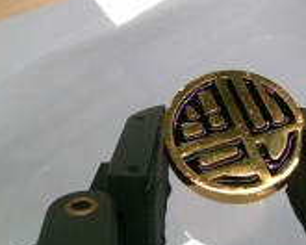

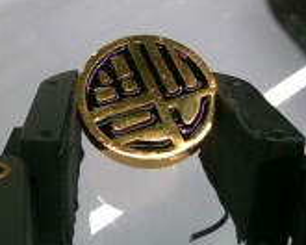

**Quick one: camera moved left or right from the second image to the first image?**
left

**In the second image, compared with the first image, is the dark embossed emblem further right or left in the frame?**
left

